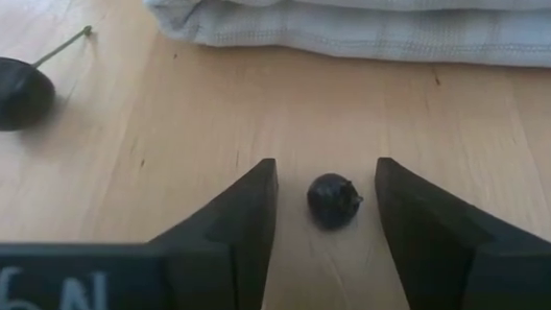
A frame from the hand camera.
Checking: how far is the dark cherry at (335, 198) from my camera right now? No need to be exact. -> 10cm
